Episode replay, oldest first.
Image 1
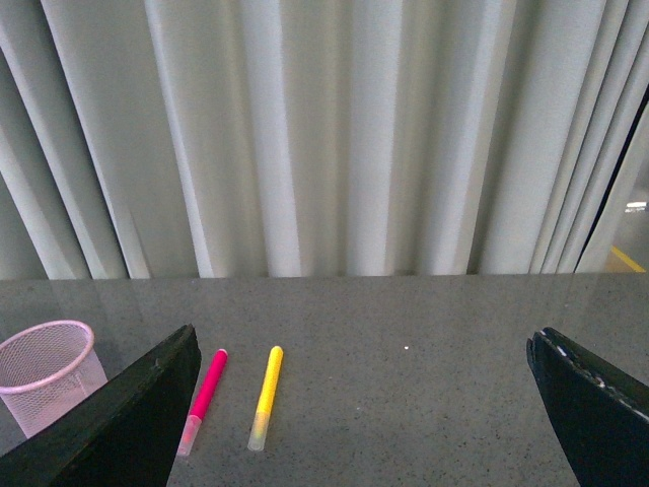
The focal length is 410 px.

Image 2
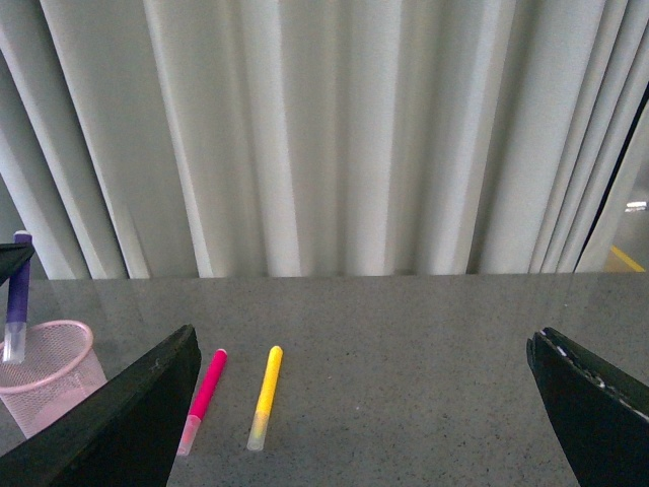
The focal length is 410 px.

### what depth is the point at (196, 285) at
64.4 centimeters

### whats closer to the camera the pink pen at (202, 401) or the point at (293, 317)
The pink pen at (202, 401)

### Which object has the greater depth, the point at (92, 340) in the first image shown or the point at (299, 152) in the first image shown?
The point at (299, 152) in the first image shown

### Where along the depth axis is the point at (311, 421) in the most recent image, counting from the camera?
41.6 centimeters

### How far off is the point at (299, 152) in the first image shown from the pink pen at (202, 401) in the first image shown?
33.9 centimeters

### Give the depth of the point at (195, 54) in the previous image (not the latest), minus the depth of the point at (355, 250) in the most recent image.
-16.1 centimeters

